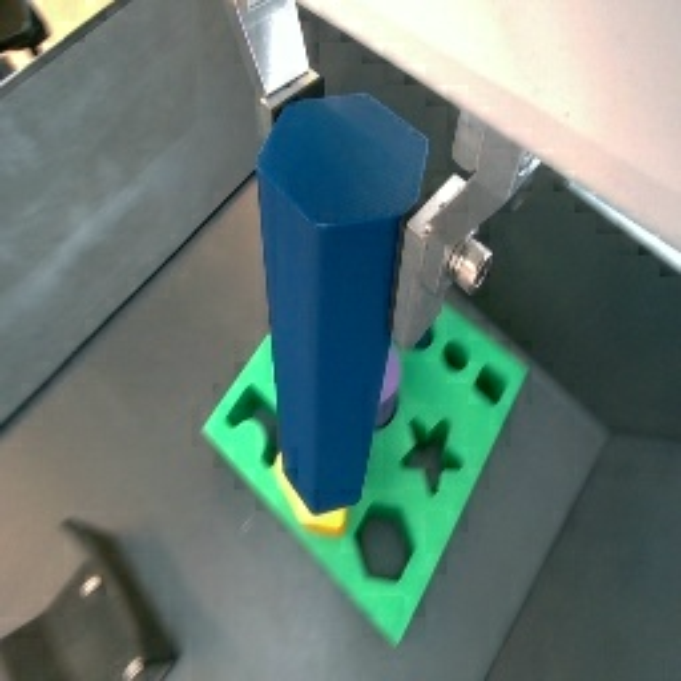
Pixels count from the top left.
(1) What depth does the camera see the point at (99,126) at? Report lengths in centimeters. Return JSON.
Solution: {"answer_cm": 49.1}
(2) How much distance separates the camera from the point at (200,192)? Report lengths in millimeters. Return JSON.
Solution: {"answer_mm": 550}
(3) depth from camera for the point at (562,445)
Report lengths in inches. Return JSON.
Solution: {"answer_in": 17.0}
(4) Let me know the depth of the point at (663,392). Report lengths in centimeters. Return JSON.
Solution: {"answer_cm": 37.2}
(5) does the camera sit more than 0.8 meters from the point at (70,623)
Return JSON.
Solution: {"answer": false}
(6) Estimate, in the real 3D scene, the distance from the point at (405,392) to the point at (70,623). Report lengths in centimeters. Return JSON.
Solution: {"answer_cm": 36.1}
